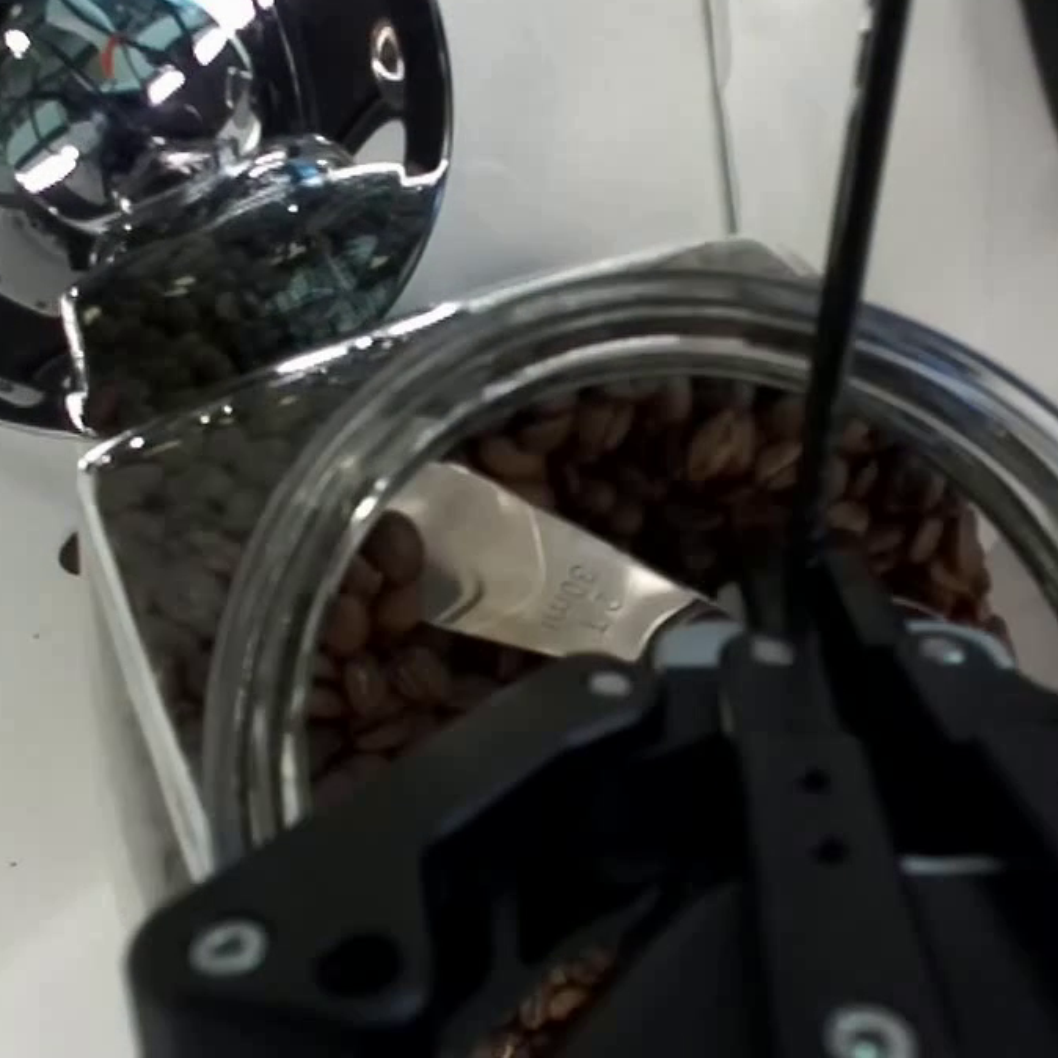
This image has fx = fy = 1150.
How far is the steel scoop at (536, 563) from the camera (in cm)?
16.7
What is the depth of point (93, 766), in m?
0.264
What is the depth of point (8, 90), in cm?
19.9
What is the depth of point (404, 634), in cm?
16.6
